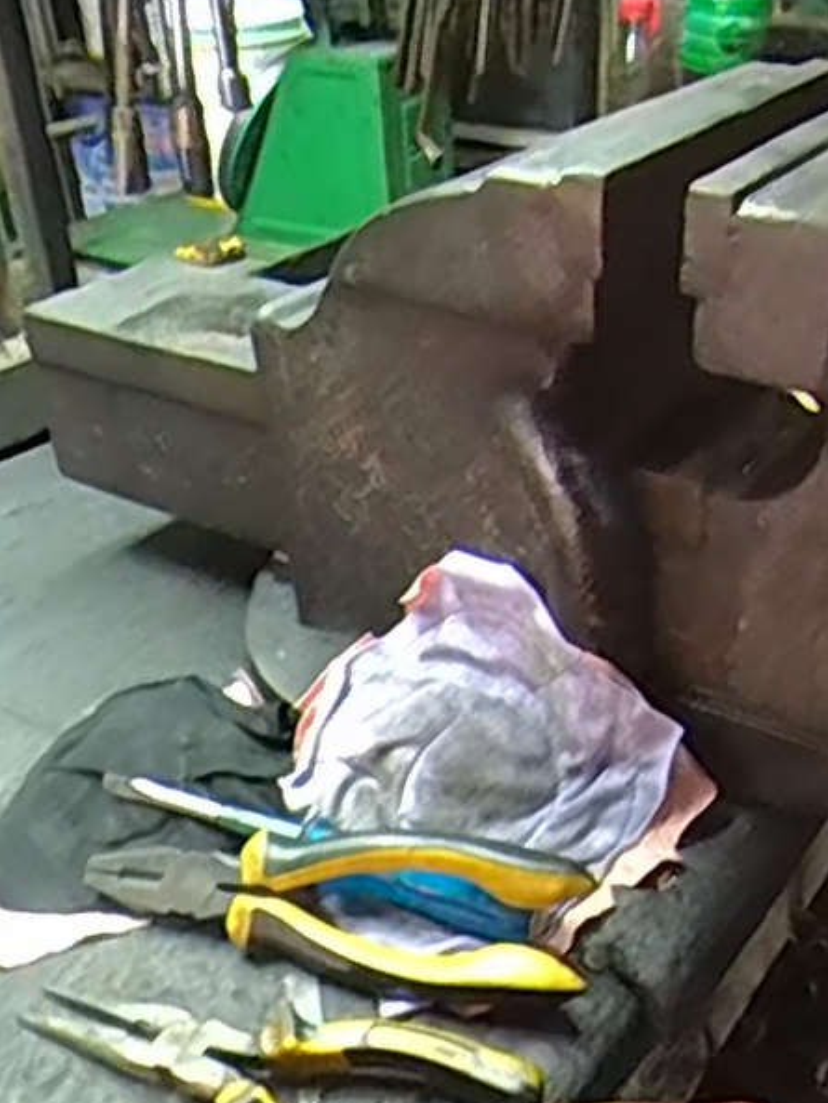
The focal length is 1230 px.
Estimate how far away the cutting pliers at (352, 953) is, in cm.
47.3
